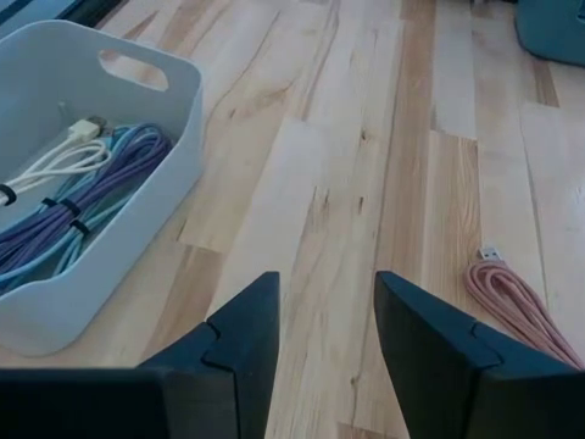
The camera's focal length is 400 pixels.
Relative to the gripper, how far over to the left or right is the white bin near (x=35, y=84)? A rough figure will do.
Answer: 0.20 m left to line up with the white bin.
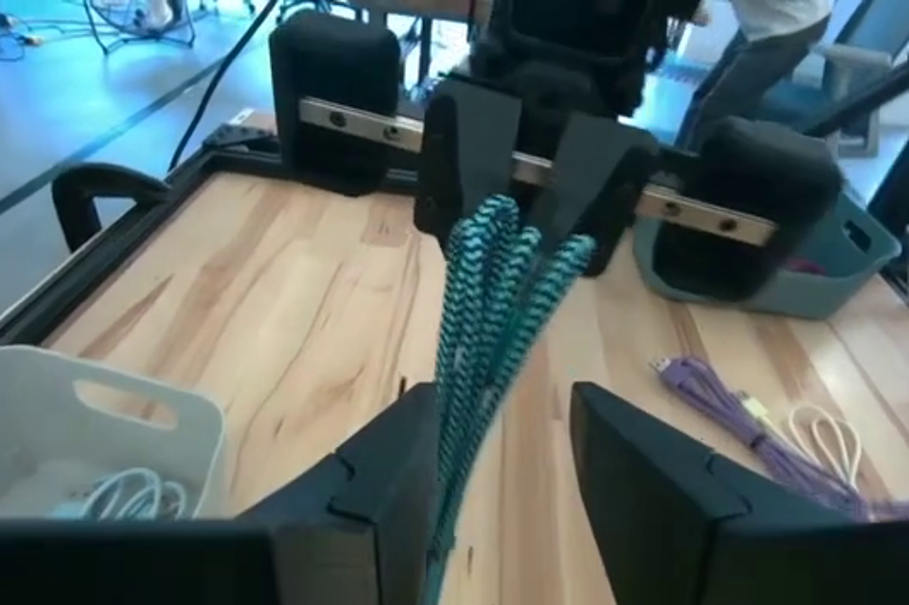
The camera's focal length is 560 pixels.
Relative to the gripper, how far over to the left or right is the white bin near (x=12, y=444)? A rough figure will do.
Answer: 0.25 m left to line up with the white bin.
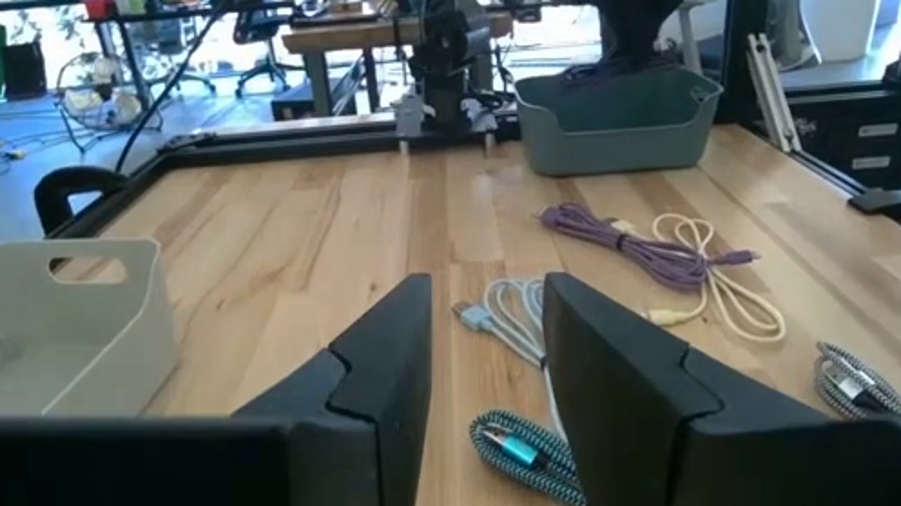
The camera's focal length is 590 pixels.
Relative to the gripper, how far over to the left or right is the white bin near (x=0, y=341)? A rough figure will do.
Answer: 0.31 m left to line up with the white bin.
